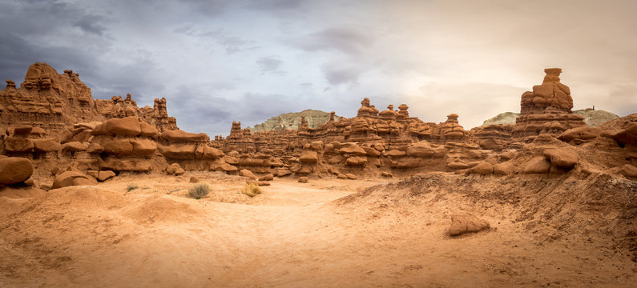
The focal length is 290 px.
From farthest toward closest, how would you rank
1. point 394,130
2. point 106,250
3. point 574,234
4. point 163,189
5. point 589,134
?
point 394,130
point 163,189
point 589,134
point 106,250
point 574,234

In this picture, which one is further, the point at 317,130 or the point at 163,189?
the point at 317,130

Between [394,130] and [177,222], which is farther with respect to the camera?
[394,130]

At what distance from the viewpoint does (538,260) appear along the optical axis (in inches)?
163

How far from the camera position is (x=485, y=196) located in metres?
7.19

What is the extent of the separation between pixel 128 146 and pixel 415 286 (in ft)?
52.9

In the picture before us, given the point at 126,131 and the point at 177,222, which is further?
the point at 126,131

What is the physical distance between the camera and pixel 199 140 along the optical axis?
1958cm

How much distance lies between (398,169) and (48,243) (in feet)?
89.4

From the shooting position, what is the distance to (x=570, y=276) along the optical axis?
356cm

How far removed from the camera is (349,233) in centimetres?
729

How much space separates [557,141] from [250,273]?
904cm

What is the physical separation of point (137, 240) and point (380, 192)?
280 inches

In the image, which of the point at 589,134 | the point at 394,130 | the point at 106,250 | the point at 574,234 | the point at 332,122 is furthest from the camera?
the point at 332,122

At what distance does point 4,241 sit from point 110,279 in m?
2.72

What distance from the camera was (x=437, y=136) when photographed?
40219 mm

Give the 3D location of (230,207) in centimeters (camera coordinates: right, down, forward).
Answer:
(-305, 220, 1013)

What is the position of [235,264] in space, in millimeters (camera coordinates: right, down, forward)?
(-1695, 2477, 6020)

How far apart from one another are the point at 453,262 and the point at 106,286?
532cm

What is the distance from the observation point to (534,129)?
34.6m

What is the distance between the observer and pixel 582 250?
413cm

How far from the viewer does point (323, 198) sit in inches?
601

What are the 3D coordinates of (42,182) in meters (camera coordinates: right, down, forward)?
(-11.67, 1.65, 12.41)
